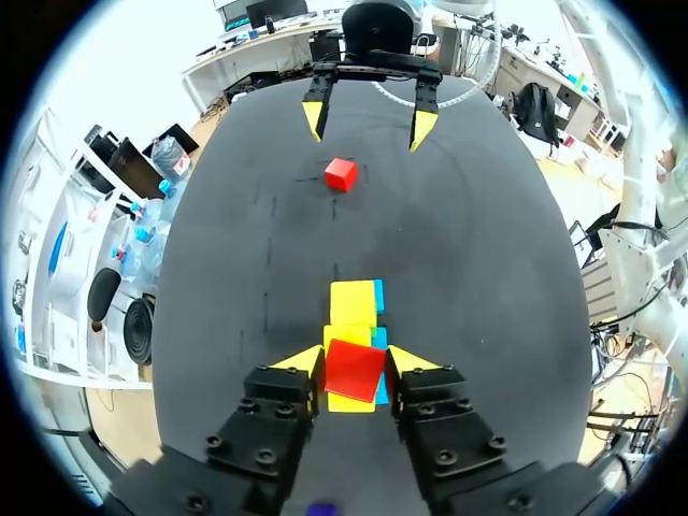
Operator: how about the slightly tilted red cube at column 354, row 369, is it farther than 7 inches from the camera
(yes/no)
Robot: No.
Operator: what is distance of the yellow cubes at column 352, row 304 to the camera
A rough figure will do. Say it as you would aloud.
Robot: Six inches.
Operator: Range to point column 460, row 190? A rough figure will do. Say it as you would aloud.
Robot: Eleven inches.
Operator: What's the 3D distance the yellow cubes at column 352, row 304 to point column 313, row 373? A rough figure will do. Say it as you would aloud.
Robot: Three inches.
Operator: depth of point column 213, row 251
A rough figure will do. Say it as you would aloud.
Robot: Eleven inches.
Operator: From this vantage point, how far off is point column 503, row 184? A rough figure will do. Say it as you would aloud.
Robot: Eleven inches.
